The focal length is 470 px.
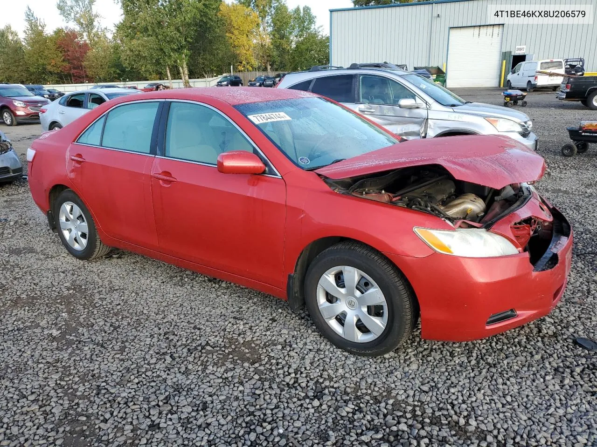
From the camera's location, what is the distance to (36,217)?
6328mm

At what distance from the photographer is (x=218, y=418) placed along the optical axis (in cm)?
246

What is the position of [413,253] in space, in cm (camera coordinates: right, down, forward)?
(62, 16, 256)

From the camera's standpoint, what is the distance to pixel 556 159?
8.98 m

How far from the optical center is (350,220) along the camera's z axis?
2746 millimetres

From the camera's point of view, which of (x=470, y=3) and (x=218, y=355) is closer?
(x=218, y=355)

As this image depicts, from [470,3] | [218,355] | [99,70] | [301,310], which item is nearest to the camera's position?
[218,355]

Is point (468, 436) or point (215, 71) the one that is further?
point (215, 71)

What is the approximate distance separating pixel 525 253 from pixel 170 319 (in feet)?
8.08

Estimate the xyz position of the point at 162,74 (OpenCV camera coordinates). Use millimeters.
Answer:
(-16081, -17620, 55281)

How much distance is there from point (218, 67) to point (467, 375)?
64.8m

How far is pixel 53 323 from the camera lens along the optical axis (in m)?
3.49

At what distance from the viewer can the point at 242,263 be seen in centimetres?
334

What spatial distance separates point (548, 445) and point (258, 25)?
7317 cm

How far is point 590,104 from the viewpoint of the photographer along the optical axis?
1716cm

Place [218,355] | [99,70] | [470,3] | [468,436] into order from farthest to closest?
[99,70], [470,3], [218,355], [468,436]

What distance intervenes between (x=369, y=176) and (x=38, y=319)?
2689 millimetres

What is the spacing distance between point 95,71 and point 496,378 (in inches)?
2556

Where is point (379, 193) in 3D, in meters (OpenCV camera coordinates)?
(0.50, -0.19, 2.89)

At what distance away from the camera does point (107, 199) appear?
13.4 feet

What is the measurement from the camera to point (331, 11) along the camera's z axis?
3469 centimetres

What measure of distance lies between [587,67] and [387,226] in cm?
3670

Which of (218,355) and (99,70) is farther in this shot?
(99,70)
